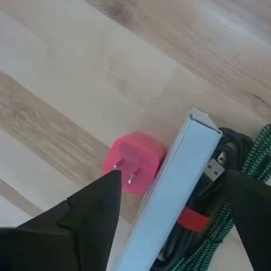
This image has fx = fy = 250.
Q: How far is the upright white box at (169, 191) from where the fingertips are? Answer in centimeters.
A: 0.6 cm.
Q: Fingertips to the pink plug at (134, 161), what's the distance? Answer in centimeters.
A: 5.5 cm.
